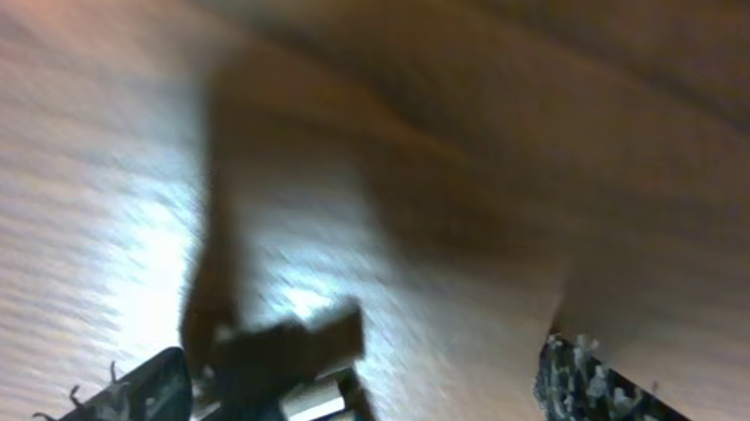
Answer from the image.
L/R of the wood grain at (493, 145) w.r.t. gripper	right
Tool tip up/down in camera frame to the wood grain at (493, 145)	up
